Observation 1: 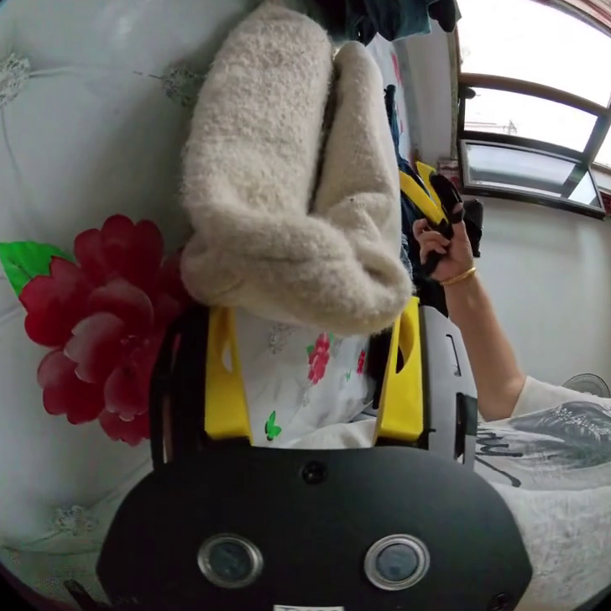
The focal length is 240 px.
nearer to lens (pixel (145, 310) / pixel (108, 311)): pixel (108, 311)
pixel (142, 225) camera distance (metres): 0.111
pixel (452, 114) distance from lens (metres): 1.201
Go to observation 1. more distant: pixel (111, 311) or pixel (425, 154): pixel (425, 154)
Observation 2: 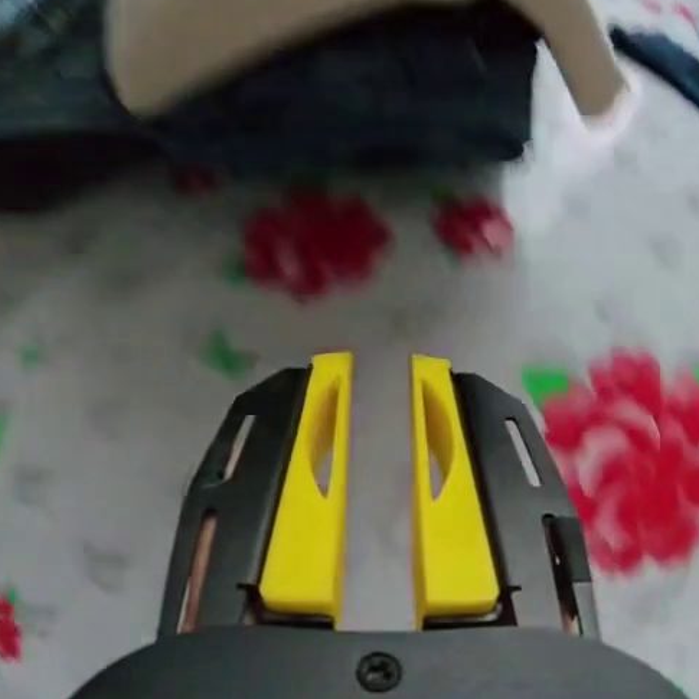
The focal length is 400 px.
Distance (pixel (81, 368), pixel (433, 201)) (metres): 0.402
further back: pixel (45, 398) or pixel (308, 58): pixel (45, 398)
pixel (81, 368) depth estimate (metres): 0.368
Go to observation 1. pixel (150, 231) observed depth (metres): 0.116
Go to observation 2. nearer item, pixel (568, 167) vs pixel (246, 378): pixel (246, 378)
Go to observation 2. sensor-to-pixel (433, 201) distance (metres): 0.399
